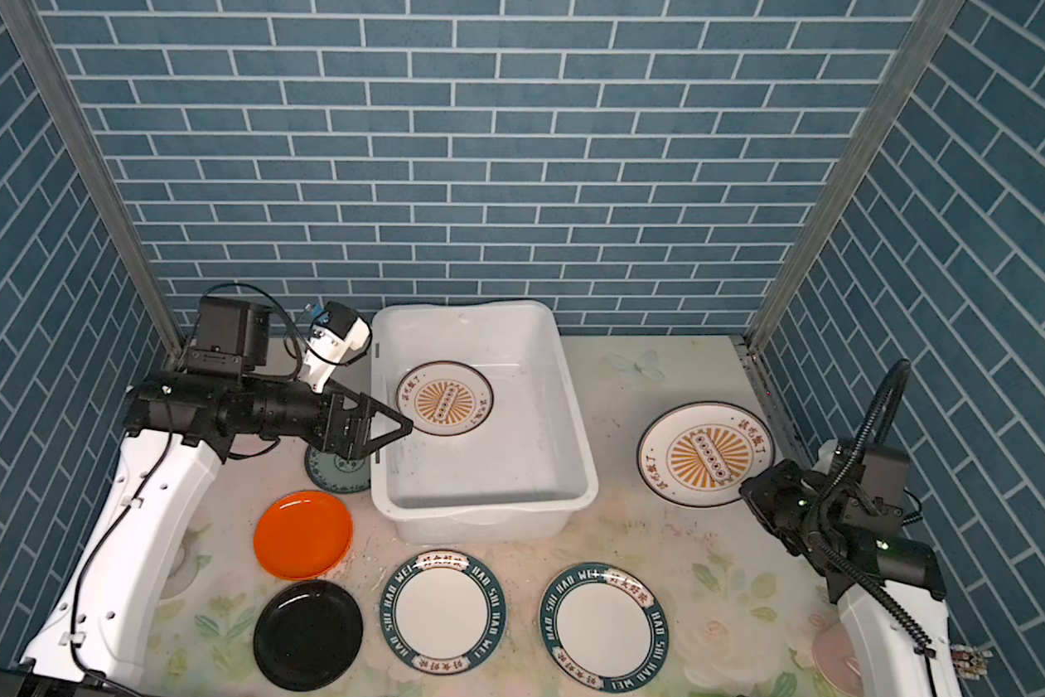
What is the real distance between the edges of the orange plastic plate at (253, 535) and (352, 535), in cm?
15.7
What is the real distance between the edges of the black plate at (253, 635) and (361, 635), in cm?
15.1
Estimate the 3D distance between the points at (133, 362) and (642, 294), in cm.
97.4
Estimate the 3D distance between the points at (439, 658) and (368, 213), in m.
0.718
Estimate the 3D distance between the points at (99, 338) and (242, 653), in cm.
56.2
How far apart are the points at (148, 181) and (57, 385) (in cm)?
35.9
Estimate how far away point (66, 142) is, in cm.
91.9
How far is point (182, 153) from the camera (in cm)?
96.5
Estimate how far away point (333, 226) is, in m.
1.062
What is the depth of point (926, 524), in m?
0.840
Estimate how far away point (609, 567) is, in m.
0.915
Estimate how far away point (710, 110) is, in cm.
91.7
